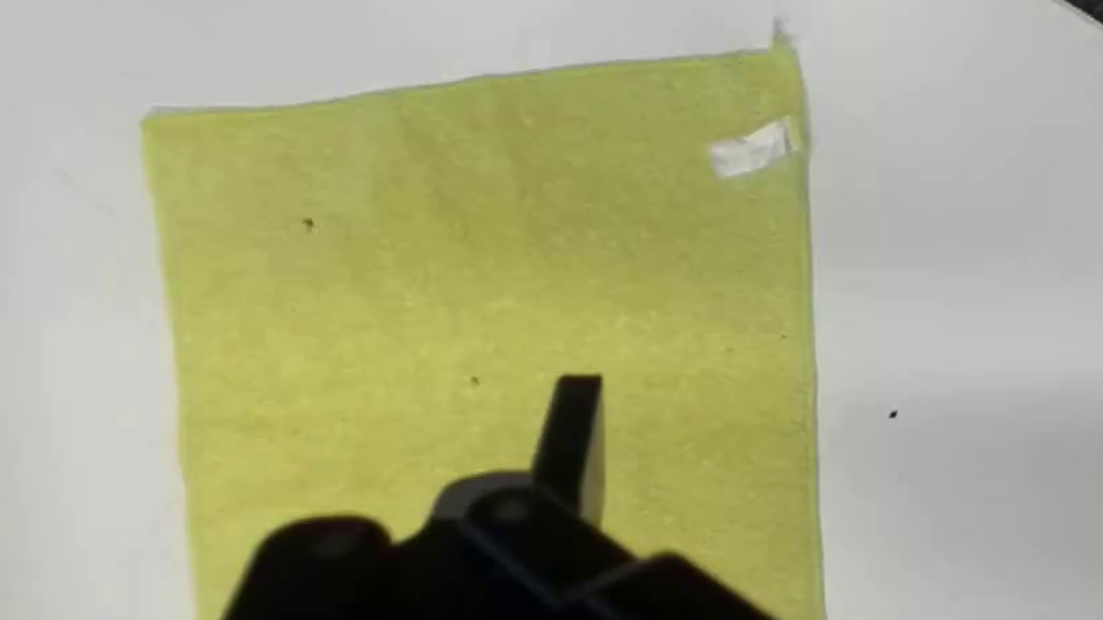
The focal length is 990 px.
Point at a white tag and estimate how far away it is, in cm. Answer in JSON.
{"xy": [753, 149], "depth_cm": 44.8}
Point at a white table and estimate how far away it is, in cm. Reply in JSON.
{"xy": [995, 253], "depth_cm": 44.0}
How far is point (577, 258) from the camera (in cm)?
46.3
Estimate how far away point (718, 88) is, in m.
0.446
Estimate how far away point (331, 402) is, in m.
0.486
